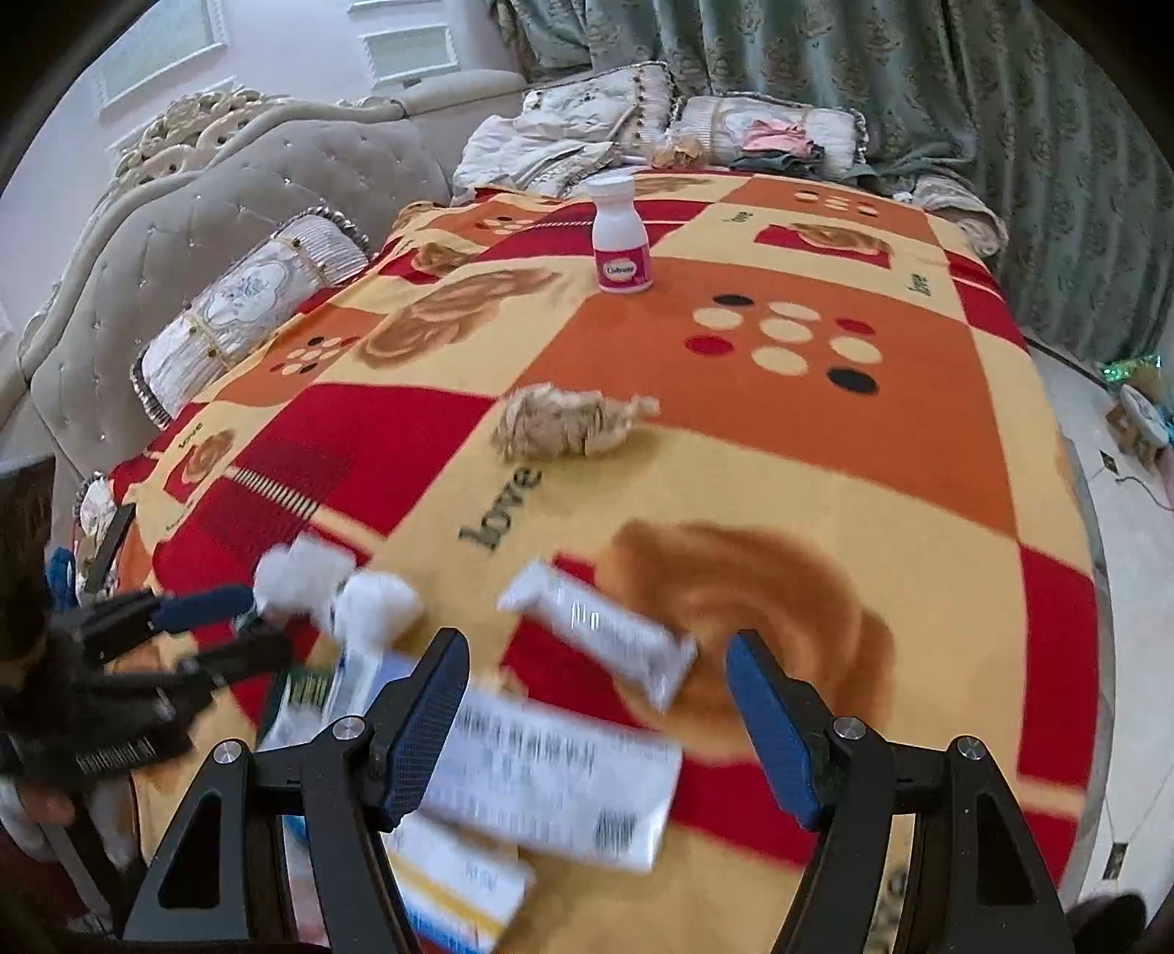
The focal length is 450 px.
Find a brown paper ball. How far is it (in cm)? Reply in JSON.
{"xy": [566, 423], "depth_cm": 22.6}
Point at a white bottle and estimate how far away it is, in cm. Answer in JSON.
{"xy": [621, 235], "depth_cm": 32.6}
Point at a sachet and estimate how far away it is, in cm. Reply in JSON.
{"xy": [610, 632], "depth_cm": 16.6}
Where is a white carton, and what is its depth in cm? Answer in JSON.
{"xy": [558, 786], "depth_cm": 12.6}
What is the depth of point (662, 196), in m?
0.577
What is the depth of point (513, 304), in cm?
38.0
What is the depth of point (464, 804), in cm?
12.3
